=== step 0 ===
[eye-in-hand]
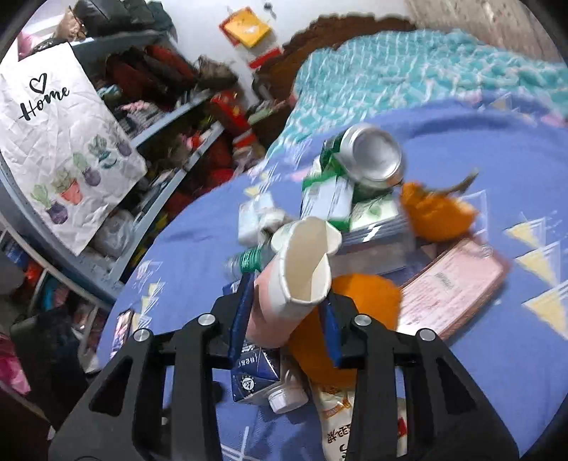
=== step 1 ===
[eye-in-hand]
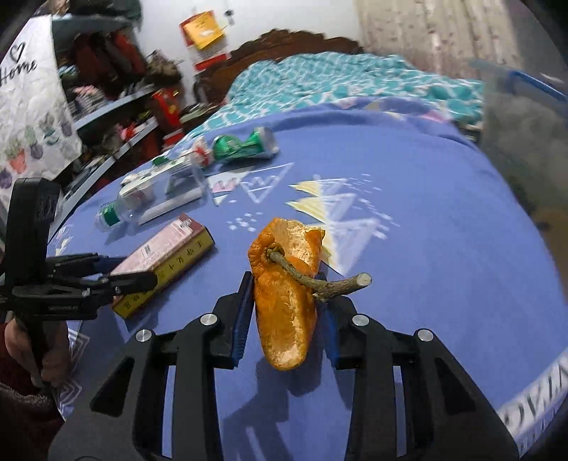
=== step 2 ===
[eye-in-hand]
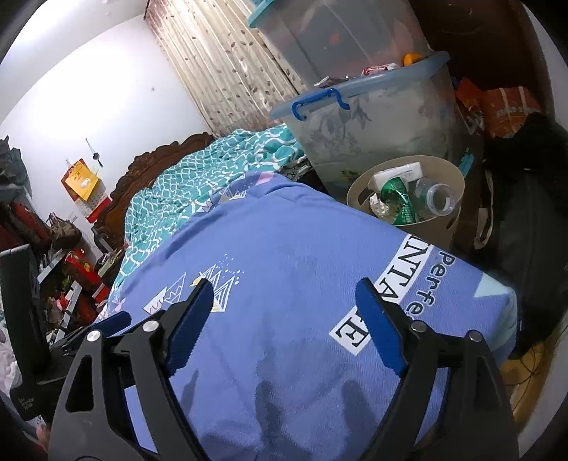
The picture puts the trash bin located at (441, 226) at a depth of 0.243 m.
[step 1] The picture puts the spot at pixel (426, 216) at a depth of 0.179 m.
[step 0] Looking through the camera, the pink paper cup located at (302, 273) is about 0.107 m away.
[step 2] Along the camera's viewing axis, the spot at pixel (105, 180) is 1.781 m out.
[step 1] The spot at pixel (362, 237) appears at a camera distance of 0.181 m.
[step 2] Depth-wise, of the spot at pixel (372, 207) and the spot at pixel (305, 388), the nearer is the spot at pixel (305, 388).
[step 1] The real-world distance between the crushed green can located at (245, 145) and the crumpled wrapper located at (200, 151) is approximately 0.092 m.
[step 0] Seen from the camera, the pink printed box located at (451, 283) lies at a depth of 0.129 m.
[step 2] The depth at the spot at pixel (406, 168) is 0.334 m.
